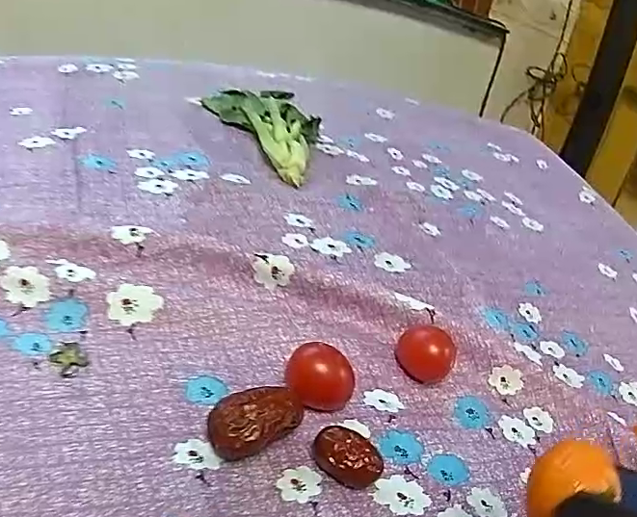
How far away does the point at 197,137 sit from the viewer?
1.677ft

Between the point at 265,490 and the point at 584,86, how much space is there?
5.338ft

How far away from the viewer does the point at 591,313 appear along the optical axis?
0.46 m

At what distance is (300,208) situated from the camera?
17.32 inches

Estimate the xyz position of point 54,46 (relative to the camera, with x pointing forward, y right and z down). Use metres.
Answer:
(1.185, -0.540, -0.503)

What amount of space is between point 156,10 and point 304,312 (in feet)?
3.66

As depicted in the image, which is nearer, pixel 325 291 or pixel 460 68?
pixel 325 291

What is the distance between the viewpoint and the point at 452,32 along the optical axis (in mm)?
1447

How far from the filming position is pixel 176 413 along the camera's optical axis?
0.25 meters

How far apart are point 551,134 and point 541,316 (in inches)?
53.42

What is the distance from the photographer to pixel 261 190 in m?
0.45

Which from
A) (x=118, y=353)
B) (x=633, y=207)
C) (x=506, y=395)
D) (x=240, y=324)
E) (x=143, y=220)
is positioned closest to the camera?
(x=118, y=353)

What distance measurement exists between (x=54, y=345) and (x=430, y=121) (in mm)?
602

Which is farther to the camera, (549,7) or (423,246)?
(549,7)

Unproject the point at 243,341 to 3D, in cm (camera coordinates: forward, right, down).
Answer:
(29.7, -3.8, 4.2)

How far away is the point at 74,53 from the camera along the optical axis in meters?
1.21

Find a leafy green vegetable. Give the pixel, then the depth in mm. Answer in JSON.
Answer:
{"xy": [275, 131], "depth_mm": 508}

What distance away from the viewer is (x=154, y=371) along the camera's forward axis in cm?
26.4
